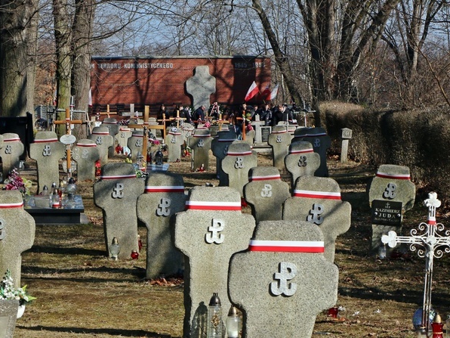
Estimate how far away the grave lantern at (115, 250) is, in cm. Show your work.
Opposite edges: (116, 237), (113, 259)
Physical span ≈ 32.5 cm
Span in the image = √((116 - 113)² + (259 - 237)²) = 22 px
Focal length ≈ 950 px
Depth = focal length · physical span / span in the image = 950 · 32.5 / 22 = 1403.4 cm
